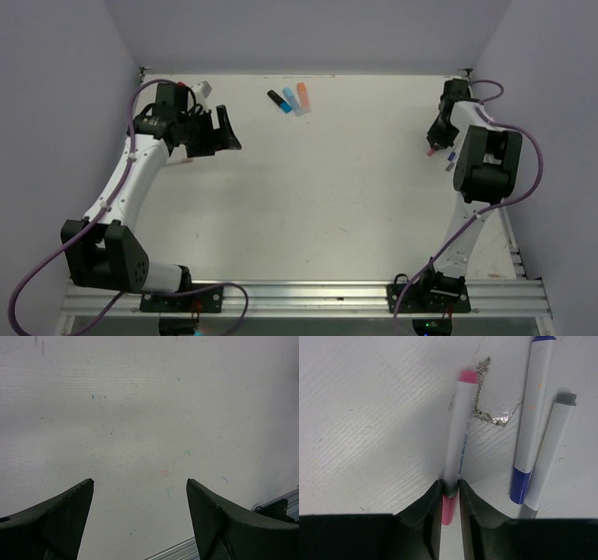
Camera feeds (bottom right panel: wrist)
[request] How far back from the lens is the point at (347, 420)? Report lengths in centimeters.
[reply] Roughly 13.2 centimeters.
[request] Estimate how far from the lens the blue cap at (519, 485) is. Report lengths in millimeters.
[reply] About 145 millimeters from the camera.
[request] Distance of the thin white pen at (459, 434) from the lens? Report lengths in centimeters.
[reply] I'd say 12.9 centimeters.
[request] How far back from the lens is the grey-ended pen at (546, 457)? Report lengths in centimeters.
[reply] The depth is 14.0 centimeters.
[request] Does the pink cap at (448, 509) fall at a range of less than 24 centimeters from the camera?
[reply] yes
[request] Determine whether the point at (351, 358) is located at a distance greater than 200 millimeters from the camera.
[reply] no
